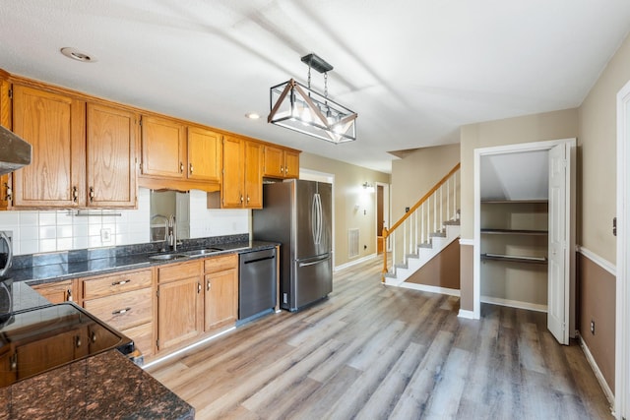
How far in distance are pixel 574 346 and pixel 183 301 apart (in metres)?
3.76

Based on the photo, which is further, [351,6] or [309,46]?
[309,46]

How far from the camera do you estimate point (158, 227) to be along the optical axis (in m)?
3.29

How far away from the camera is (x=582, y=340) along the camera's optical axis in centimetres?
285

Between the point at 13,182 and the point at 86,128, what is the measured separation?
65 cm

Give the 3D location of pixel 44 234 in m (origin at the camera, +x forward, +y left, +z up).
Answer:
(2.55, 2.28, -0.21)

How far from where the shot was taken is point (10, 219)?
2408 millimetres

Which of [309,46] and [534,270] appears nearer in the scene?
[309,46]

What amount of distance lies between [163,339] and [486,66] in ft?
11.3

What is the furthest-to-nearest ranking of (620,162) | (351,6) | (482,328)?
(482,328) > (620,162) > (351,6)

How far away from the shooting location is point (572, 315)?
3.00m

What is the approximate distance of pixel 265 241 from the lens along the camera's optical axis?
4172 mm

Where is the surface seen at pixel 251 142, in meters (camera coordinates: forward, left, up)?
(3.96, 0.83, 0.89)

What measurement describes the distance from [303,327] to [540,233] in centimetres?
317

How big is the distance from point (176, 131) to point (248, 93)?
1.05 meters

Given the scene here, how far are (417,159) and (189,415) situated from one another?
5497 mm

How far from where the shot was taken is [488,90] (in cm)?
259

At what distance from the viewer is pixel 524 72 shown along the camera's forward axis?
2.25 meters

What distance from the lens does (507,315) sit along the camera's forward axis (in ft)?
12.3

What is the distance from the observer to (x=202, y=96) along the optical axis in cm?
264

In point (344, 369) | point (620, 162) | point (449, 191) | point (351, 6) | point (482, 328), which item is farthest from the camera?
point (449, 191)

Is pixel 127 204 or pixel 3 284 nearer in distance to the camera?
pixel 3 284

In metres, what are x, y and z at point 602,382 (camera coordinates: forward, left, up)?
(2.23, -2.13, -1.27)
